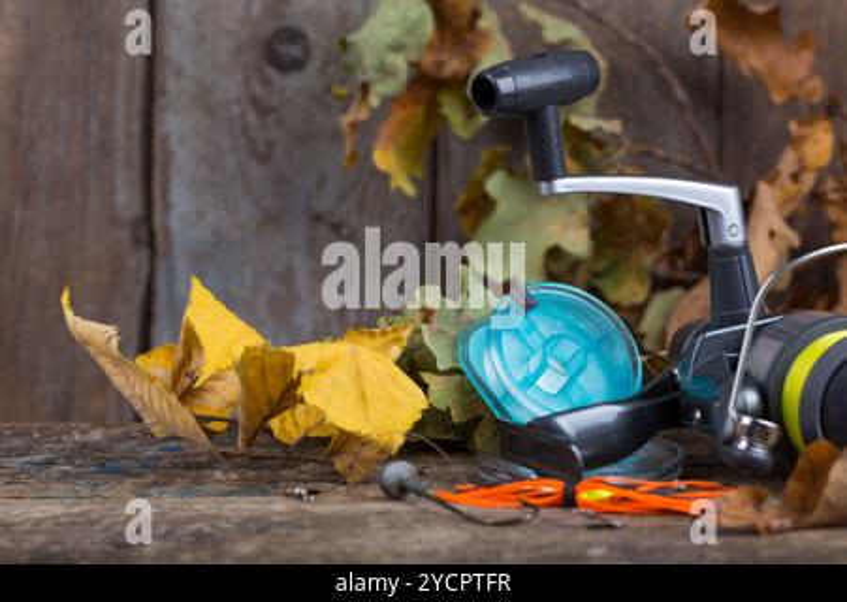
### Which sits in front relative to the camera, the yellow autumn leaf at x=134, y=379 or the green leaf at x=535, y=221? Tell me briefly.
Looks like the yellow autumn leaf.

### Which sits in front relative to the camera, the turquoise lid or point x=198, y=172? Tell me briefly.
Looks like the turquoise lid.

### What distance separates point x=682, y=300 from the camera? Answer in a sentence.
Its depth is about 89.5 centimetres.

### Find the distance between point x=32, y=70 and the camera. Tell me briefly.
91.2 centimetres, roughly.

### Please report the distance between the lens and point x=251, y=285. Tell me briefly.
Somewhere near 92.7 centimetres.

